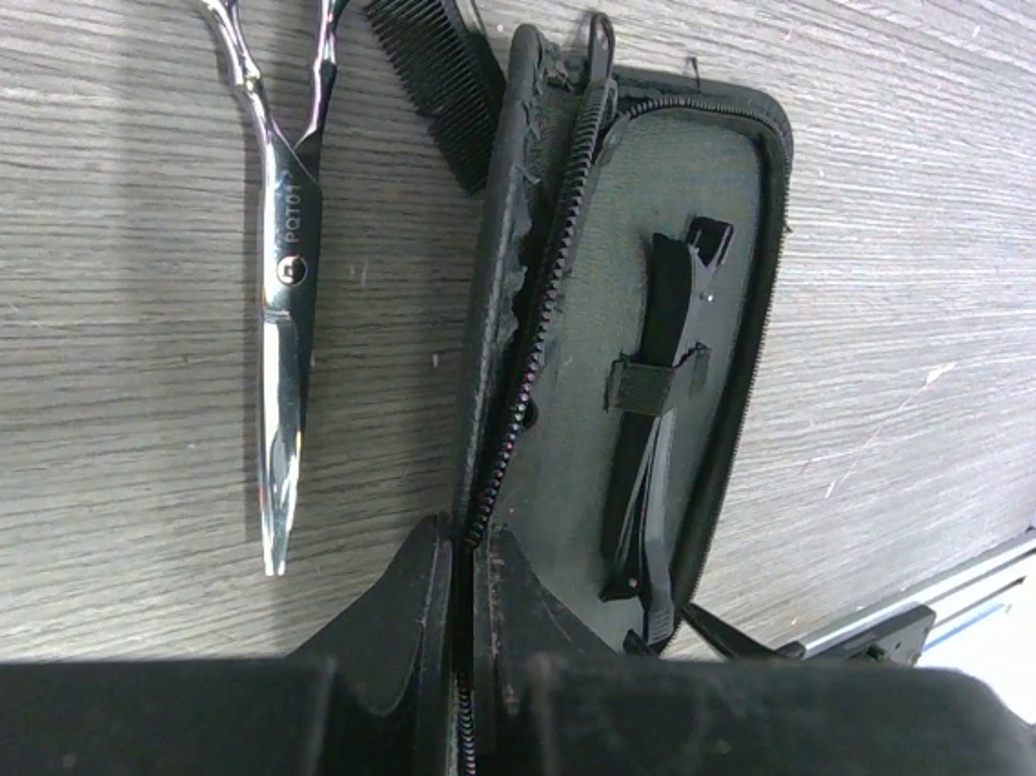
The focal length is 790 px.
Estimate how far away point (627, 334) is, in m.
0.236
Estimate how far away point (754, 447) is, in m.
0.315
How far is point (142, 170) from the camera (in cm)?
14.5
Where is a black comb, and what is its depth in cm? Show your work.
Position in the image: (436, 44)
Edges: (413, 102), (494, 59)
Span in the image = √((494 - 413)² + (102 - 59)²) = 92 px
True span ≈ 2.1 cm
Depth = focal length × true span / span in the image = 790 × 2.1 / 92 = 18.0 cm
